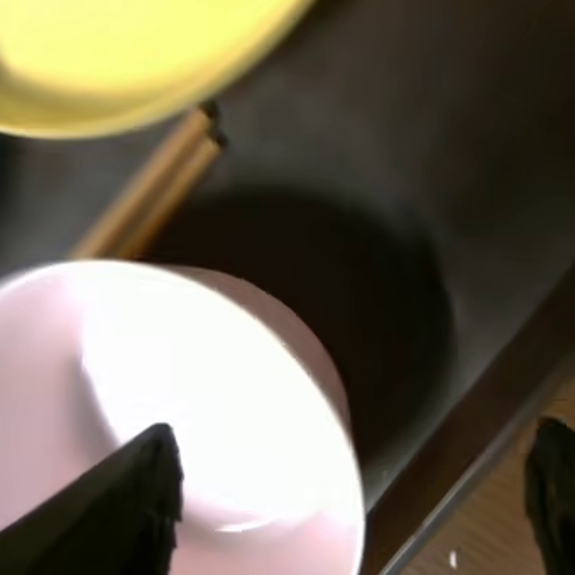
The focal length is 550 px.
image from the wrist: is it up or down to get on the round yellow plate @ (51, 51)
up
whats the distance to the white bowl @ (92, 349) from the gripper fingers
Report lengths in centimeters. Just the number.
12
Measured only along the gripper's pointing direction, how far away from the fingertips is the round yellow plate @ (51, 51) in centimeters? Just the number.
10
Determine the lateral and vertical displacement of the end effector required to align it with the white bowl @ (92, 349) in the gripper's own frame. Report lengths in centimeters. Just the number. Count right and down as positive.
[-8, 3]
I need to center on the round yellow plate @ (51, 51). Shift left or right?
left
